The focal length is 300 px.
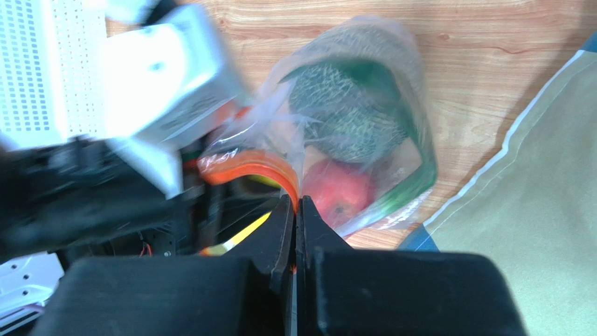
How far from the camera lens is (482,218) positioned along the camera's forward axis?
0.252 metres

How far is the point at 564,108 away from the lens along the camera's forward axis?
212 mm

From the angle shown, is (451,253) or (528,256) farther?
(528,256)

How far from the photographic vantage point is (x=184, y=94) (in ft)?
0.344

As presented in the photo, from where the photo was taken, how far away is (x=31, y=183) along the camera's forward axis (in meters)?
0.138

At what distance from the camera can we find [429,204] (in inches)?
12.70

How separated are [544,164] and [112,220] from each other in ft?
0.922

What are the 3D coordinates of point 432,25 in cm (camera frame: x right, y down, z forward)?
(13.7, -14.0, 29.6)

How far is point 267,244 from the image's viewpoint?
0.284 feet

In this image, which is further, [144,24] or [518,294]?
[518,294]

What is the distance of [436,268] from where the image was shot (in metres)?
0.033

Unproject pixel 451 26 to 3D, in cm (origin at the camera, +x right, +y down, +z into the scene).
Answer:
(15.2, -13.6, 28.9)

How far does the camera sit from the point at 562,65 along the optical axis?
0.844 ft

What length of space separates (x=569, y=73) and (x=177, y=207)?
294 mm

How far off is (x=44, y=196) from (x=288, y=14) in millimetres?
316

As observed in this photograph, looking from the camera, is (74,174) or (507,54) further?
(507,54)

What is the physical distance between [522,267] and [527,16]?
0.215 meters
